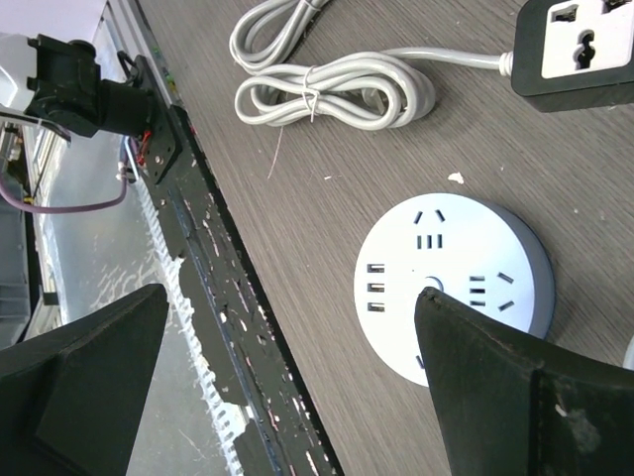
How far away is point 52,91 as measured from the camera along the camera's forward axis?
0.433m

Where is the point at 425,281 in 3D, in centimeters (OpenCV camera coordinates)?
(6.0, 2.4, 24.3)

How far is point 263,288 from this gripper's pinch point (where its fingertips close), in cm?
24.6

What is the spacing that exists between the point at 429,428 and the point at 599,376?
0.711 feet

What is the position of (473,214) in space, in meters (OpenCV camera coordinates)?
(0.081, -0.012, 0.227)

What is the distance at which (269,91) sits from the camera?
368 mm

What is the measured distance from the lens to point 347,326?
0.316 meters

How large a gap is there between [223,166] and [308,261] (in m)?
0.160

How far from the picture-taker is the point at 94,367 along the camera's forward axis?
95 mm

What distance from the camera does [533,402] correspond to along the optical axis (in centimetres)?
7.7

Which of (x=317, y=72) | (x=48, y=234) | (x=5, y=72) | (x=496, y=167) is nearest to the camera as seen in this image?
(x=496, y=167)

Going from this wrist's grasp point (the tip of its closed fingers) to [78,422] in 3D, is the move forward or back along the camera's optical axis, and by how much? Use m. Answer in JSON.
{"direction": "back", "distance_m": 0.061}

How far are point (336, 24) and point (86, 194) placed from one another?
58.1cm

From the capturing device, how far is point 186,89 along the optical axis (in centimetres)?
50.4

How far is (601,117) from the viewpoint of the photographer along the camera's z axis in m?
0.215

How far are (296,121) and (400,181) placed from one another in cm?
12.2

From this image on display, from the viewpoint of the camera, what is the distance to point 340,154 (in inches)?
13.04

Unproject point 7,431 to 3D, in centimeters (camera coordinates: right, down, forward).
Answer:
(-5.0, 3.1, 6.6)

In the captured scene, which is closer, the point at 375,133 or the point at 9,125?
the point at 375,133

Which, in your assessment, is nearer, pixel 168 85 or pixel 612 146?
pixel 612 146

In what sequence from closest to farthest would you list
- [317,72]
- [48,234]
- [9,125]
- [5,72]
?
[317,72], [5,72], [48,234], [9,125]

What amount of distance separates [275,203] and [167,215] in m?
0.192

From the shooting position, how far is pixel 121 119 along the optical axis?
511 millimetres

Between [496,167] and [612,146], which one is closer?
[612,146]

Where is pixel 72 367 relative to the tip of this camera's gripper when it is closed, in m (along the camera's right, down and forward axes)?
(-0.040, 0.007, -0.063)

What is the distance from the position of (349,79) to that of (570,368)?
9.34 inches

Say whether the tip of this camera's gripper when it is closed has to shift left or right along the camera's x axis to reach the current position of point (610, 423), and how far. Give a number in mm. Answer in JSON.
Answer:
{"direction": "right", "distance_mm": 50}
